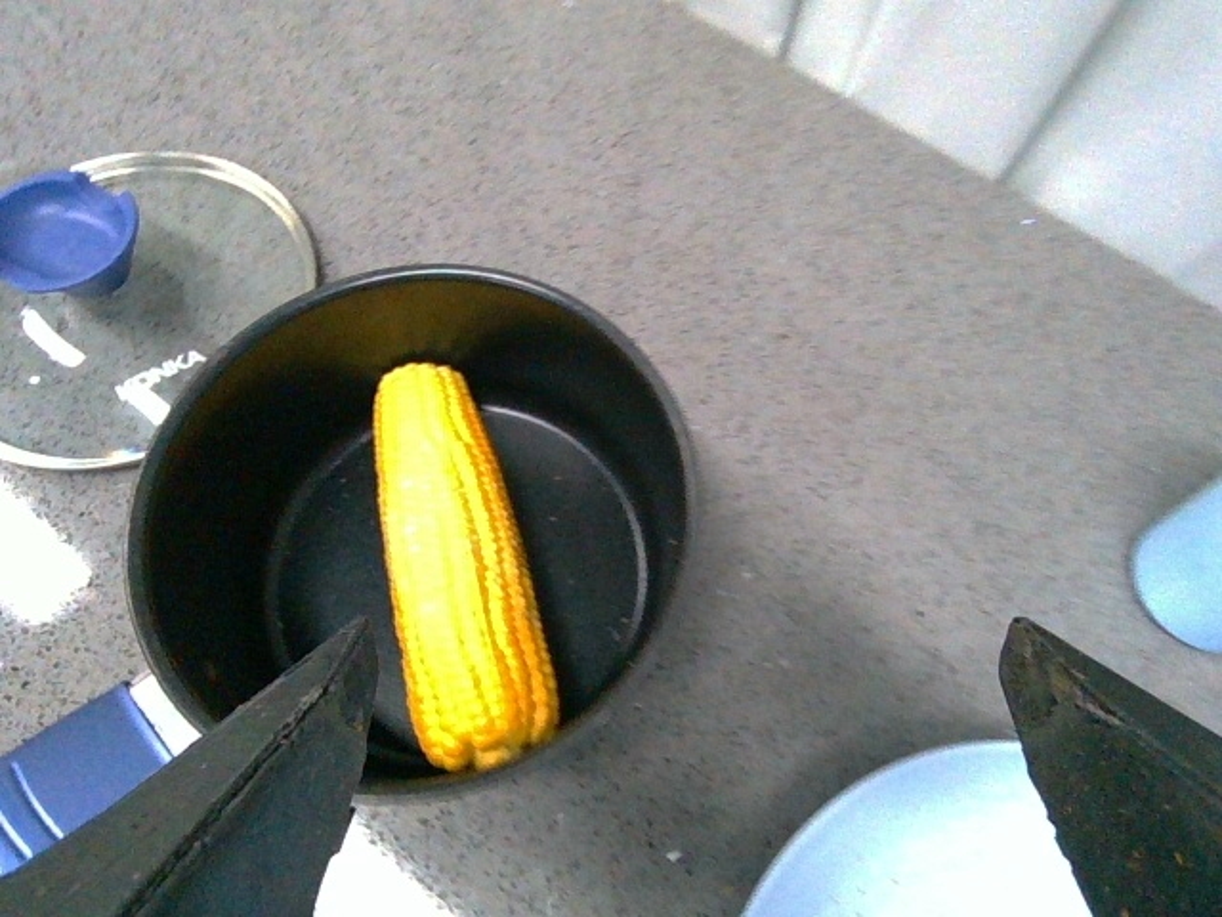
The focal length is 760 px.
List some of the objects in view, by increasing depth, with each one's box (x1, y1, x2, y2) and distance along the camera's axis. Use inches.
yellow corn cob: [374, 363, 559, 770], 9.4 in
black pot: [128, 266, 693, 793], 11.5 in
light blue cup: [1132, 480, 1222, 651], 11.6 in
glass pot lid: [0, 153, 317, 470], 13.3 in

